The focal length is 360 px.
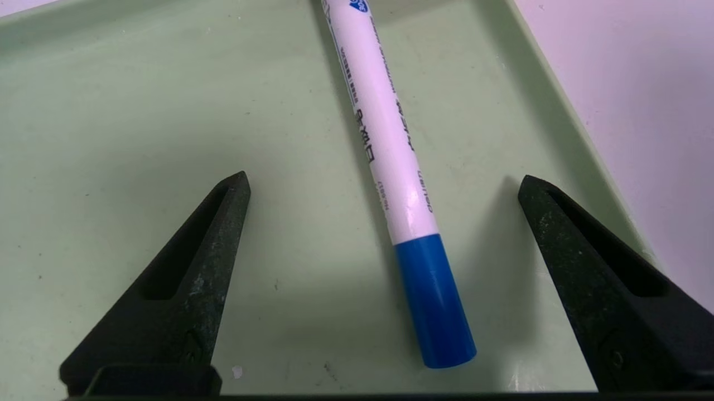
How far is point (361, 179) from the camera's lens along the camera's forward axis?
0.392 ft

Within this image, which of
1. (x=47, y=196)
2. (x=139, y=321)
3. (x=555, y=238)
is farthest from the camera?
(x=47, y=196)

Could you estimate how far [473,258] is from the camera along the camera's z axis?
115 mm

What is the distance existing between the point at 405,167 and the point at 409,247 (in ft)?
0.076

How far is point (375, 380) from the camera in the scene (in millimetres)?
107

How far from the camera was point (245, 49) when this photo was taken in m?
0.127

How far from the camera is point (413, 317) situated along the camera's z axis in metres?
0.104

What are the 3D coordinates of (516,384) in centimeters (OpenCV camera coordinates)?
(4.9, 5.6, 10.8)

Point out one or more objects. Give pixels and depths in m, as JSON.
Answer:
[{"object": "white marker", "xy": [385, 150], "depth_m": 0.107}, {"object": "green tray", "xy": [111, 100], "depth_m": 0.123}]

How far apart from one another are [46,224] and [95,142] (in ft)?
0.100

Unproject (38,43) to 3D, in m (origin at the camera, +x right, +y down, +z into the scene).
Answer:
(-0.111, -0.054, 0.126)

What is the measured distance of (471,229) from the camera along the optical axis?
0.384ft

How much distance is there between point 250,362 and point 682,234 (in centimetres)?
14.4

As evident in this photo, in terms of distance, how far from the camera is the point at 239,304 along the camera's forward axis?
0.367 ft

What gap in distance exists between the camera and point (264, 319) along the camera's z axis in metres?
0.111

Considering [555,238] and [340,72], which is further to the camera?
[340,72]

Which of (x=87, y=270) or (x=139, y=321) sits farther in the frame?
(x=87, y=270)
